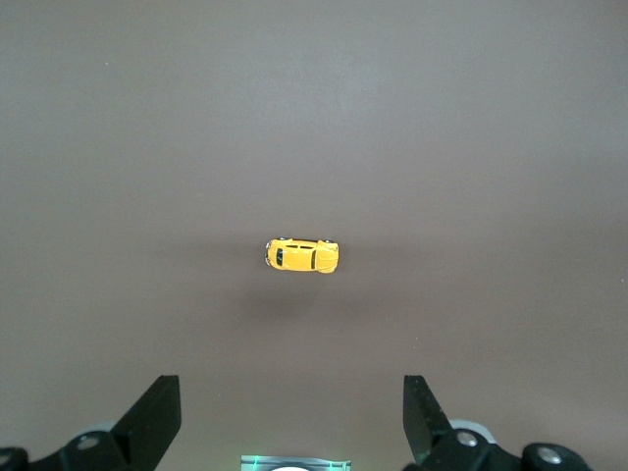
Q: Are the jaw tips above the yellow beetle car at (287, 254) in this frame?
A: Nope.
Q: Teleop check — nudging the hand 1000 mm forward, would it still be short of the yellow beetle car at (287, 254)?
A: Nope.
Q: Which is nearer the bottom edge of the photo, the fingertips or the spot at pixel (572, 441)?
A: The spot at pixel (572, 441) is closer to the bottom edge than the fingertips.
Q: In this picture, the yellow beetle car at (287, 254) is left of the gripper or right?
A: Left, I think.
